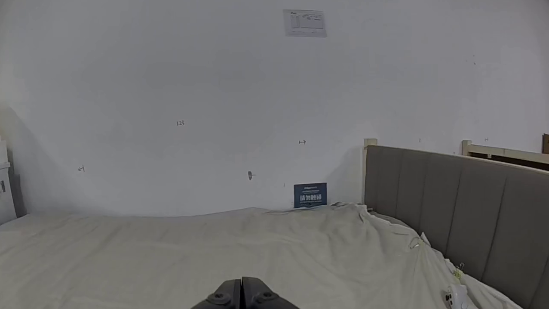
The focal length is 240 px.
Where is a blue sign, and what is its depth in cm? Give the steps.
Pixel: (307, 193)
Opposite edges: (294, 196), (326, 194)
Apparent span = √((326 − 294)² + (196 − 194)²) = 32 px
True span ≈ 17.1 cm
Distance from the camera = focal length × true span / apparent span = 240 × 17.1 / 32 = 128.2 cm
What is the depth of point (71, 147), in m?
1.192
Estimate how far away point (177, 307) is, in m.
0.488
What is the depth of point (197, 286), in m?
0.574
